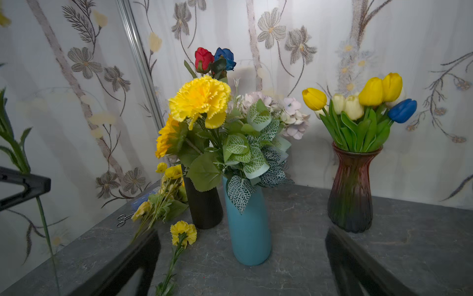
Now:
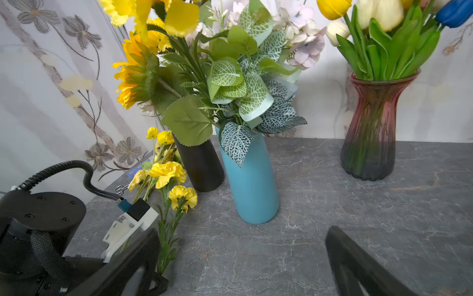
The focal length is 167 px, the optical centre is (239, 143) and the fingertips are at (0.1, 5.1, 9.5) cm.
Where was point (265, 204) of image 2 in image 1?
[259, 248]
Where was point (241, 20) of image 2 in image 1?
[250, 109]
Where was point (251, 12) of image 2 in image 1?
[257, 109]
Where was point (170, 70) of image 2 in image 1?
[194, 131]
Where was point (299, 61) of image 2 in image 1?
[290, 134]
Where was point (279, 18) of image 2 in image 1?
[276, 106]
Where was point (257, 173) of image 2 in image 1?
[254, 220]
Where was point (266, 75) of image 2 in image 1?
[265, 146]
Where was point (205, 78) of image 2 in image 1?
[222, 145]
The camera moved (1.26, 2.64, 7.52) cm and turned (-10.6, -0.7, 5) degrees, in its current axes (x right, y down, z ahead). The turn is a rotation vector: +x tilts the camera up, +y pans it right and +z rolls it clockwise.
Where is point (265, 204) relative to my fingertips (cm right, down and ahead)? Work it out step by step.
Match in image 1: (259, 248)
Lens distortion: small
Corrected for the turn = (259, 248) rotated by (10.6, 0.7, -5) degrees = (266, 207)
Disparity in y = 207 - 204 = 3 px, too small to triangulate
Estimated depth ≈ 32.4 cm
Right of the camera ≈ 5.0 cm
Down from the camera ≈ 11.0 cm
Offset = (right, down, depth) - fingertips = (5.0, 11.0, 32.4) - (0.1, 5.1, 9.5) = (4.9, 5.9, 22.9) cm
Would closing now pinch that exact spot? no
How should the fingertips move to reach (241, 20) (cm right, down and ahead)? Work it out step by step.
Match in image 1: (250, 109)
Lens distortion: small
Corrected for the turn = (250, 109) rotated by (10.6, 0.7, -5) degrees = (248, 74)
Disparity in y = 74 - 20 = 54 px
Pixels from centre = 74 - 143 = -69 px
Depth = (focal length × move down - pixels from centre × move ahead) / disparity = (167 × 2.64 - (-69) × 7.52) / 54 = (440.88 - (-518.88)) / 54 = 959.76 / 54 = 17.8 cm
Right of the camera ≈ 0.1 cm
Down from the camera ≈ -12.3 cm
Offset = (right, down, depth) - fingertips = (0.1, -12.3, 17.8) - (0.1, 5.1, 9.5) = (0.0, -17.4, 8.3) cm
Would closing now pinch that exact spot? no
